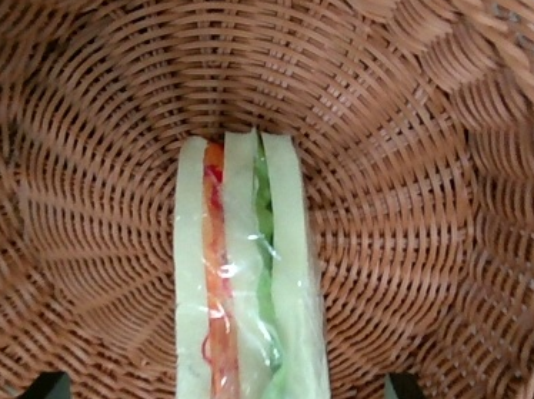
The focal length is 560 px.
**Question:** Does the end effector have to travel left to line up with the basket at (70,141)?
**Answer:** yes

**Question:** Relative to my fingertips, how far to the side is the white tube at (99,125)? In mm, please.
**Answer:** no white tube visible

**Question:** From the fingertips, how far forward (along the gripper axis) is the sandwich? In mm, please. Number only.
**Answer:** 27

